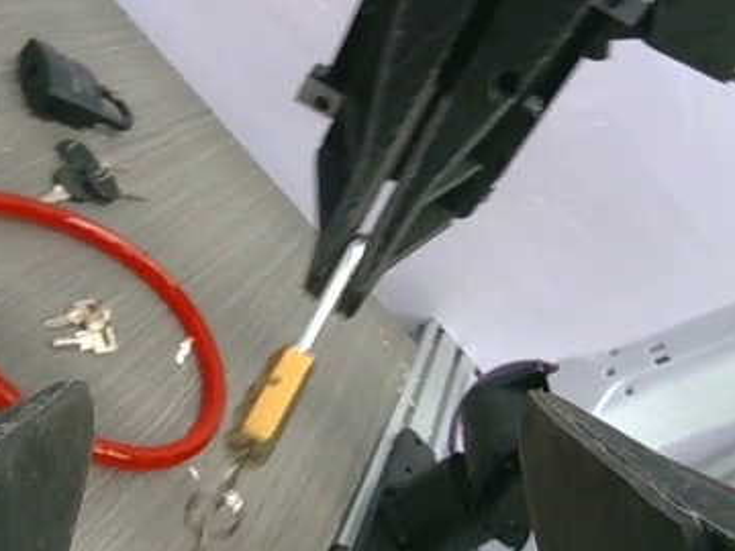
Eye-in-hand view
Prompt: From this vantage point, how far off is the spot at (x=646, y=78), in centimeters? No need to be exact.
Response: 72 cm

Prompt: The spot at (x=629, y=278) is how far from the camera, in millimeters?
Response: 785 mm

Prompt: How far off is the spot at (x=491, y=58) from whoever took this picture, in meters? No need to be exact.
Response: 0.24 m

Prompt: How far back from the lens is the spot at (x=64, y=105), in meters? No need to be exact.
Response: 0.53 m

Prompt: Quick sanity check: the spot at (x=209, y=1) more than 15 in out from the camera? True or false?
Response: true

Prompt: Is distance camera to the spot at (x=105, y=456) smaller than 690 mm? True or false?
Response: true

